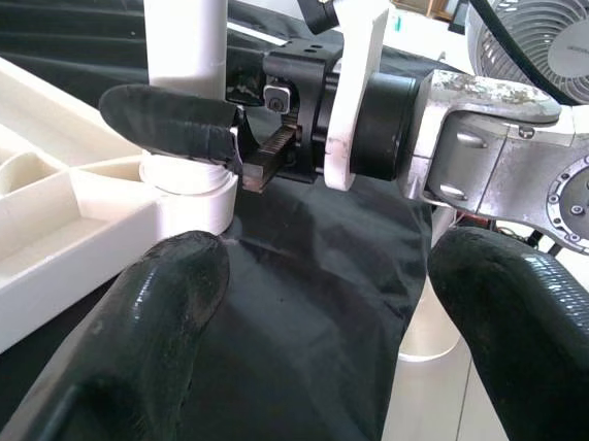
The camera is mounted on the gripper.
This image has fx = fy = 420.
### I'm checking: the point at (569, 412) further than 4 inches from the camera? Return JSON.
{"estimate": false}

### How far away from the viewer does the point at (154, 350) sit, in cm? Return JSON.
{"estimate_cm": 6.2}

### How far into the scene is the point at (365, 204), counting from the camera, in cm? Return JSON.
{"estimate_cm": 32.0}

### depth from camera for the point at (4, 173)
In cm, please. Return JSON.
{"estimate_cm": 22.5}

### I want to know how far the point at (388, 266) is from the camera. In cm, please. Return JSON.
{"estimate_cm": 27.7}

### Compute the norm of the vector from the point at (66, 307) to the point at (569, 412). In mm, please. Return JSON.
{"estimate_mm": 200}

